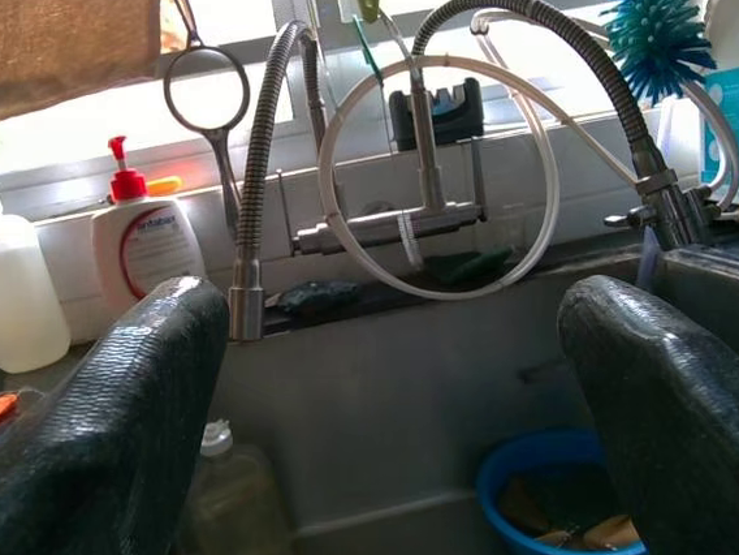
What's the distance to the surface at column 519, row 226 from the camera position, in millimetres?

~511 millimetres

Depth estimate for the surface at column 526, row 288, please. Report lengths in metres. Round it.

~0.50 metres

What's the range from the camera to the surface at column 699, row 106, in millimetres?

~379 millimetres

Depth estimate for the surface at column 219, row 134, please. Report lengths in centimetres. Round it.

~50 centimetres

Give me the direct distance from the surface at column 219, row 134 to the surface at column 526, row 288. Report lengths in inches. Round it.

~13 inches

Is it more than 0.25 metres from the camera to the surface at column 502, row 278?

yes

